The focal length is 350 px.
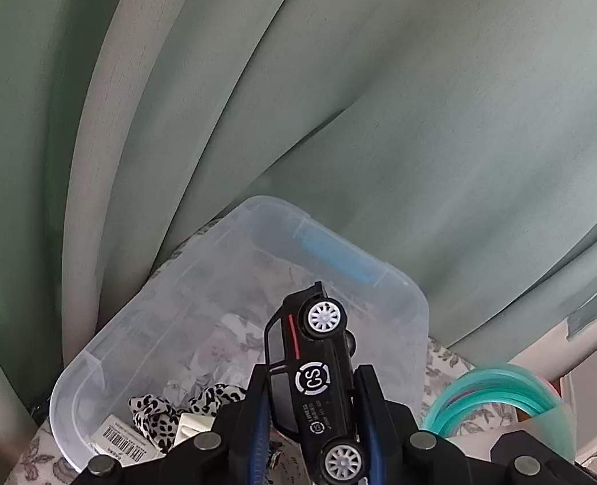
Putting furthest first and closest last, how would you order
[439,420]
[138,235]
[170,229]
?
[170,229], [138,235], [439,420]

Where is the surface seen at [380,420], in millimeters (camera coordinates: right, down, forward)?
(22, 46, 82)

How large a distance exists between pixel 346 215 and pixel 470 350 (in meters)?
0.33

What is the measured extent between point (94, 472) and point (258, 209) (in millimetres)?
297

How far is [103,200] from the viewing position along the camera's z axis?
0.26 metres

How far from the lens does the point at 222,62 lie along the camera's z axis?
0.930ft

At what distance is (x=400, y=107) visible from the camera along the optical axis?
347mm

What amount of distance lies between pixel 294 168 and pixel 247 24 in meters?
0.21

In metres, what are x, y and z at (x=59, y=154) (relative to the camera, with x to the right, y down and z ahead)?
(-0.217, -0.088, 0.262)

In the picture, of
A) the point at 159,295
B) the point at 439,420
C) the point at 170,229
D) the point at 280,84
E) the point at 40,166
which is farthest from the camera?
the point at 170,229

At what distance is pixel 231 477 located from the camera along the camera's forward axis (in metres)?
0.07

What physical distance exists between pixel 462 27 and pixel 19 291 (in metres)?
0.55

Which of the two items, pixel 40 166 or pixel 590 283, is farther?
pixel 590 283

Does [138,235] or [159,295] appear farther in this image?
[138,235]

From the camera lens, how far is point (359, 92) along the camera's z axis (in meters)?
0.37

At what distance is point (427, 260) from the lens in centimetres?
47.9

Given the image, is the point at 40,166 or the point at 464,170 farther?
the point at 464,170

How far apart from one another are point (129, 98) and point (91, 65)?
69mm

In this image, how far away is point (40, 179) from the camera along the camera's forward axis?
0.26m

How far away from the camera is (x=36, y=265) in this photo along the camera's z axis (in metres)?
0.32

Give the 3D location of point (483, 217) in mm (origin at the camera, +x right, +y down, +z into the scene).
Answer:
(239, -38, 411)

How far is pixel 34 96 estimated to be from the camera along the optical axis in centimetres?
19.3

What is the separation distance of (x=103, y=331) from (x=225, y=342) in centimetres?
23.2
